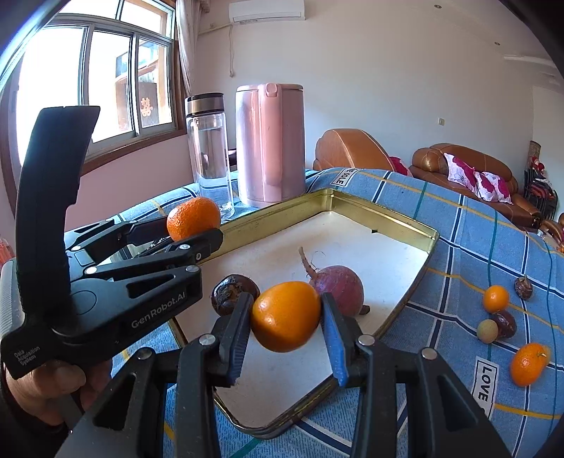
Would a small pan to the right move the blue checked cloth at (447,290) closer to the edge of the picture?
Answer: No.
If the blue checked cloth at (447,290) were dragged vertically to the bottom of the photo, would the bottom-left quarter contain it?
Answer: No.
